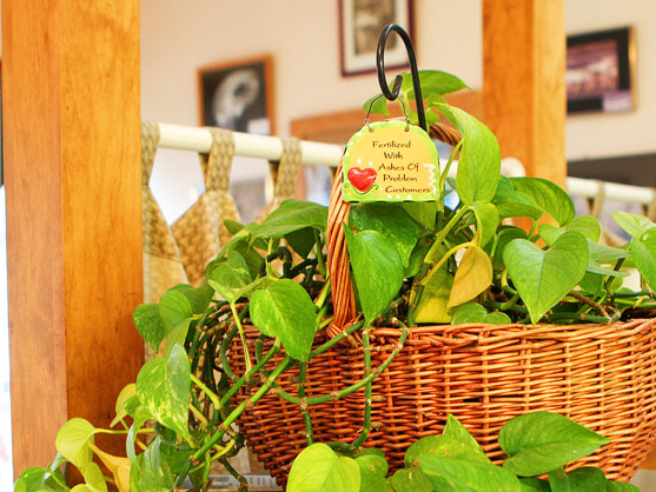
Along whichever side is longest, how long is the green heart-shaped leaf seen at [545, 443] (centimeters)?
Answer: 9.6
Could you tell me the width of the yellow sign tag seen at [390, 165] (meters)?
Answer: 0.089
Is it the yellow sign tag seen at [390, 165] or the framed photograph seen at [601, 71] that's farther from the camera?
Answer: framed photograph
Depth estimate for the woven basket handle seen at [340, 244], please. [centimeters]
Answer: 117.4
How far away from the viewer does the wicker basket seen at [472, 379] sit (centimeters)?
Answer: 119.0
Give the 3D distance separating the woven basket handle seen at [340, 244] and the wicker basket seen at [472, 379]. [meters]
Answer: 0.176
